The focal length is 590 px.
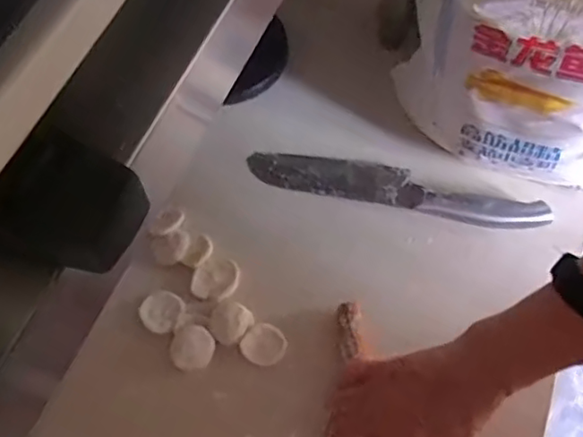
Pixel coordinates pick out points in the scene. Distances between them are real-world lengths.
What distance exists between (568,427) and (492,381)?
1.007 metres

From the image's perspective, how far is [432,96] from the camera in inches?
22.43

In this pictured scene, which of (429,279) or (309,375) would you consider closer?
(309,375)

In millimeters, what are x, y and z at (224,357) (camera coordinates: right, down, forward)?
(-59, 122, 522)

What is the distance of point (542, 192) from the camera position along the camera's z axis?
595mm

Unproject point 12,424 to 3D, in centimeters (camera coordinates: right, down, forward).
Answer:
(-23.9, 17.6, 51.0)

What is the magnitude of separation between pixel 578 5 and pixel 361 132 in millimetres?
275

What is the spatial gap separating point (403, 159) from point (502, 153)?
10.5cm

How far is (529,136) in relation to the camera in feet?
1.679

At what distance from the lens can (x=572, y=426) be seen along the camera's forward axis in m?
1.269

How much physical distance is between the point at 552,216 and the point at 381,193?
0.165 metres

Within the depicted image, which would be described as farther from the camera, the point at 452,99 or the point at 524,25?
the point at 452,99

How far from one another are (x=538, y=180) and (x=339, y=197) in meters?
0.202

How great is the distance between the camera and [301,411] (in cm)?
51.0

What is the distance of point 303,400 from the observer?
0.513 m

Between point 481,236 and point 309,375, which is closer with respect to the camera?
point 309,375

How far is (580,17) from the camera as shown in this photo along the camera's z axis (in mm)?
404

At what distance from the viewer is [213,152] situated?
61.8cm

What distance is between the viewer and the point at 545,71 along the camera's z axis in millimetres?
442

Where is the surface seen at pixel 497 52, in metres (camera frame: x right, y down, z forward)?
(0.157, -0.127, 0.453)

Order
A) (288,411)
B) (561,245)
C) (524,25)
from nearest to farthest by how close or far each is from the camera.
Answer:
(524,25) < (288,411) < (561,245)

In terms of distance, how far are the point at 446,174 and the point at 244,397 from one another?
29.7 cm

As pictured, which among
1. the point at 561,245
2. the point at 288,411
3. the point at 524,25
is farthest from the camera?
the point at 561,245
